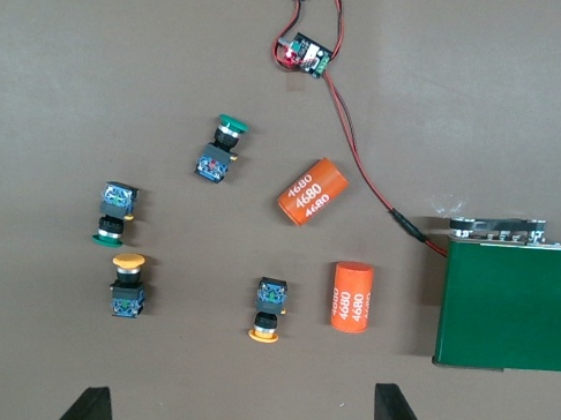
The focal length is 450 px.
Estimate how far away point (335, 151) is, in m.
0.559
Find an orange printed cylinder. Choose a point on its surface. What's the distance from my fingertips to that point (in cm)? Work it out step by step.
Where the fingertips would meet: at (245, 395), depth ≈ 16.4 cm
Orange printed cylinder: at (320, 186), depth ≈ 52.5 cm
Ahead = object depth - fingertip depth = 52.5 - 16.4 = 36.1 cm
Right of the fingertips ≈ 6.5 cm
Down from the fingertips ≈ -10.9 cm
Distance = √(ahead² + right² + down²) = √(36.1² + 6.5² + (-10.9)²) = 38.3 cm
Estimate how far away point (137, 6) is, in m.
0.533
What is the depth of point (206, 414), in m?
0.625
